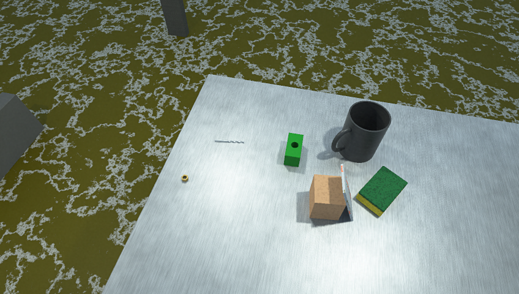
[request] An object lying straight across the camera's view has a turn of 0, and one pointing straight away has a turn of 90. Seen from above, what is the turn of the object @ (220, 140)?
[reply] approx. 3°
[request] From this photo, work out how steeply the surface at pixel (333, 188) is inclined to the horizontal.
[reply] approx. 0°
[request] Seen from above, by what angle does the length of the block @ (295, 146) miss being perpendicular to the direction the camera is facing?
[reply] approx. 79°
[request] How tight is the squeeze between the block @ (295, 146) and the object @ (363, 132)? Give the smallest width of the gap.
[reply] approx. 6.1 centimetres
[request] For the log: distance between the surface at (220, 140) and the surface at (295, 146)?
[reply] approx. 17.3 centimetres
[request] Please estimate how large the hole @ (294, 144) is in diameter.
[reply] approx. 1.6 centimetres
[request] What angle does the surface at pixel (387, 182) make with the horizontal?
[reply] approx. 0°
